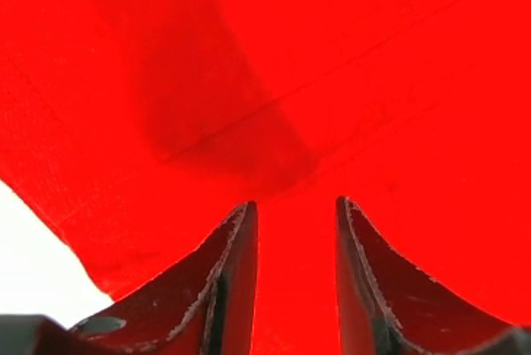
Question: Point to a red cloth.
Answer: x=409, y=9

